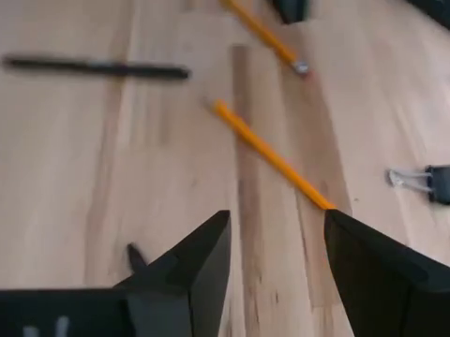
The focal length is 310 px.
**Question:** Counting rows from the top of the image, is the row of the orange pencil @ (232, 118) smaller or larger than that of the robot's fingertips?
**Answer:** The row number is smaller for the orange pencil @ (232, 118).

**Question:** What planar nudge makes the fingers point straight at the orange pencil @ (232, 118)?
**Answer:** You'd go 2.7 cm to the left and 0.8 cm up.

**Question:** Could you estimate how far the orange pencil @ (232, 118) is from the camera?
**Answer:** I'd say 24.1 cm.

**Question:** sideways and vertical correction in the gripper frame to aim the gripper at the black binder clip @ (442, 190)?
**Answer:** In the gripper's frame, pointing the fingers straight at the black binder clip @ (442, 190) calls for a shift of 14.3 cm to the right and 4.7 cm down.

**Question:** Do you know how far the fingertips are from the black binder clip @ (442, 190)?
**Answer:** 19.7 cm, roughly.

